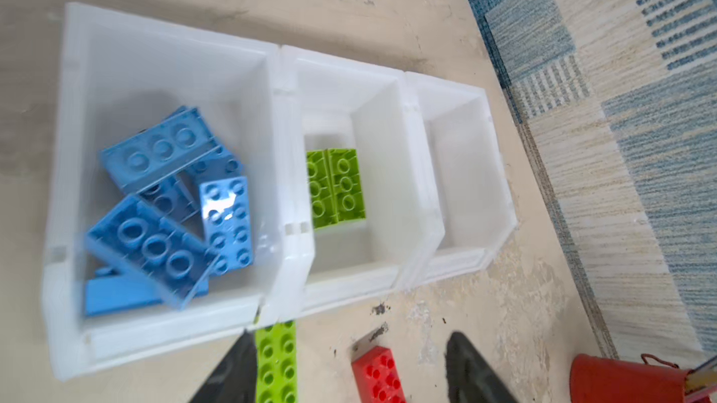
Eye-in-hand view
Prompt: If you cut the photo vertically between the lime green brick located at x=277, y=397 and the blue lego located at x=150, y=156, would the blue lego located at x=150, y=156 be on the right-hand piece?
Response: no

Prompt: If a caption for this image read 'the lime green brick located at x=277, y=397 is on the left, the blue lego located at x=150, y=156 is on the right', would the caption contain an error?
Response: yes

